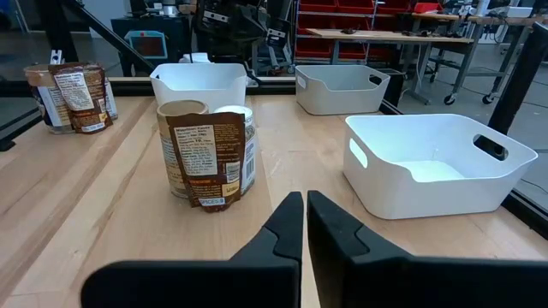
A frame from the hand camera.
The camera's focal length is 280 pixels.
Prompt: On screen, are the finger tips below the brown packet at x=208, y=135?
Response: yes

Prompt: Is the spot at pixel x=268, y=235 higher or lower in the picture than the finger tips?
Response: lower

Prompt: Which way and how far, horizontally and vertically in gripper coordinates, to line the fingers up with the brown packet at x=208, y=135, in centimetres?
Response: left 8.2 cm and down 2.8 cm

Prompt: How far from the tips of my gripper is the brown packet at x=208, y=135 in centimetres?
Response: 20.6 cm

